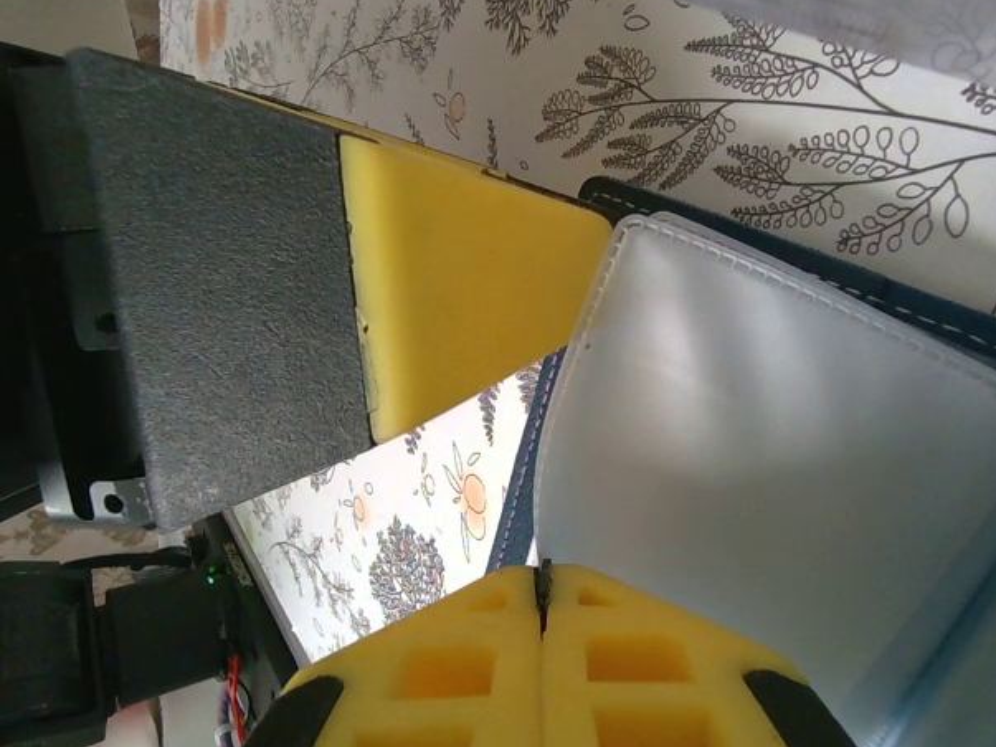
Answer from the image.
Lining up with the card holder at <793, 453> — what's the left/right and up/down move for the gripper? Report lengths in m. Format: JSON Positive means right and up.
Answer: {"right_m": 0.037, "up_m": 0.019}
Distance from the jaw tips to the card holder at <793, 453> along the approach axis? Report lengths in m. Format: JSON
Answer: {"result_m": 0.009}
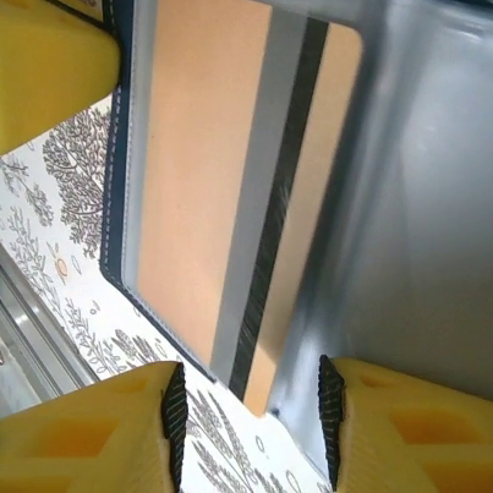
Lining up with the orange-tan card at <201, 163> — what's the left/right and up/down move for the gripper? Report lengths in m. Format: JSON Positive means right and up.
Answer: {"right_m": -0.011, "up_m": 0.034}
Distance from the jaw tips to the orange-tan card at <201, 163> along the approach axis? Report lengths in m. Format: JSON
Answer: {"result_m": 0.030}
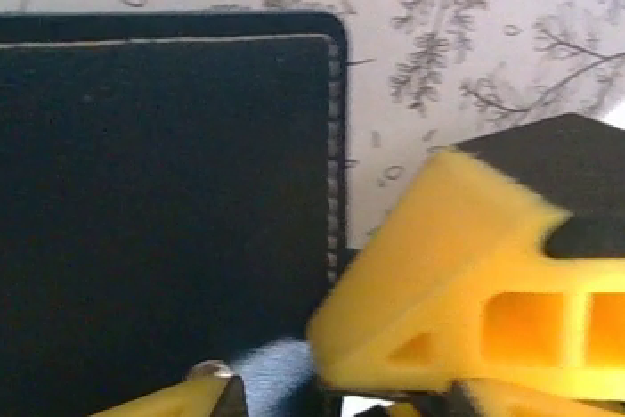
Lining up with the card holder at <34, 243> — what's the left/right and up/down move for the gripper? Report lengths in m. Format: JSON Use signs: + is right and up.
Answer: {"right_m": -0.042, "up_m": 0.022}
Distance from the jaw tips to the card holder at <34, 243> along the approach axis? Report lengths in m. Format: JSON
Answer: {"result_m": 0.006}
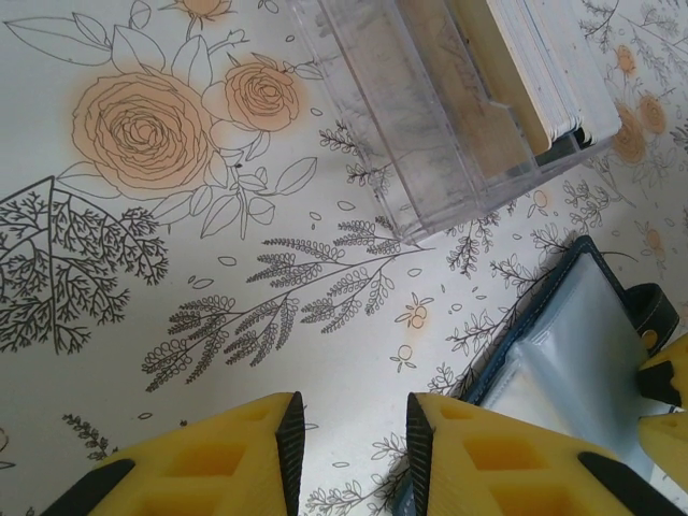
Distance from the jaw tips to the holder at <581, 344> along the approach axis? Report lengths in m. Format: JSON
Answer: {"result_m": 0.080}
